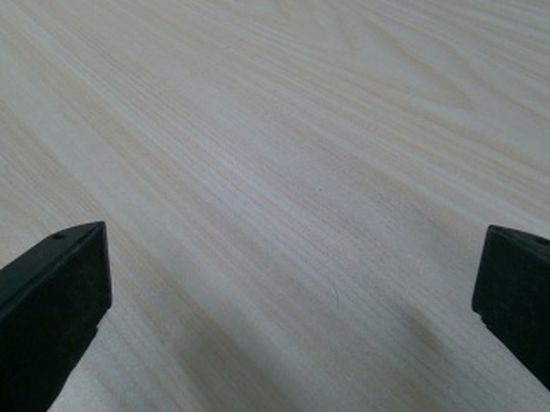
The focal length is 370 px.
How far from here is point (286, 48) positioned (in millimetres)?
179

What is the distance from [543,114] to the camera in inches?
6.08

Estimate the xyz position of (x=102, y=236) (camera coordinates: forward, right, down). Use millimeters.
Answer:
(82, -39, 7)

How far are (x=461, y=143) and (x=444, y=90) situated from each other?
0.03 m

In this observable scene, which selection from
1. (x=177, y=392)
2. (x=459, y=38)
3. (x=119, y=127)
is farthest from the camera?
(x=459, y=38)

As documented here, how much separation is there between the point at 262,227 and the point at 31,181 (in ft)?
0.31

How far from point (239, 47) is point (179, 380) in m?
0.15

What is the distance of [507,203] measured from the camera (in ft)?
0.44

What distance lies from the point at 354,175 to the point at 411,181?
2.0 cm

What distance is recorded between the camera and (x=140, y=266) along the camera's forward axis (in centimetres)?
12.6

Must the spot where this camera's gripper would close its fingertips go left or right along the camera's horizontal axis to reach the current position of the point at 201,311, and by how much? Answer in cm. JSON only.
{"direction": "left", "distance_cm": 2.6}

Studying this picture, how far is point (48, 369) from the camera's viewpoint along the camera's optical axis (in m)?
0.06

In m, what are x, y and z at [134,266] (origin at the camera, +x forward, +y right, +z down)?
(0.126, -0.048, 0.021)

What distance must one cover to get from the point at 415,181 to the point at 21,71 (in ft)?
0.62

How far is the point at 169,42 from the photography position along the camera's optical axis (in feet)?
0.60

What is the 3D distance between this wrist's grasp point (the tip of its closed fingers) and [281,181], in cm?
3.3

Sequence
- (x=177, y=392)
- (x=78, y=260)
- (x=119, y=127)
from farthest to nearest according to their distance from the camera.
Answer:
(x=119, y=127) → (x=177, y=392) → (x=78, y=260)

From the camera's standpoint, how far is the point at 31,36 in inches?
7.52

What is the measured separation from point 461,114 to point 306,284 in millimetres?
97

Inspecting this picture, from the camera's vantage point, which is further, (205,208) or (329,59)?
(329,59)

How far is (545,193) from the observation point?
0.14 meters

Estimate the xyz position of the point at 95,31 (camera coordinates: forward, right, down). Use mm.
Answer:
(191, -95, -92)

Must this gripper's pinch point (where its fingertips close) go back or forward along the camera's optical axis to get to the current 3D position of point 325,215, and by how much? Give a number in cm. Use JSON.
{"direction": "forward", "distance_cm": 2.2}

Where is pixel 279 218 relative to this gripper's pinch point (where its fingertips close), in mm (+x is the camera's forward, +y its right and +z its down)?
(21, -1, -2)

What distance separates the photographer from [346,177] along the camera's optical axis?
14.2cm

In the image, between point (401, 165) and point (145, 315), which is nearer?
point (145, 315)

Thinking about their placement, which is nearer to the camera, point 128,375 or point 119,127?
point 128,375
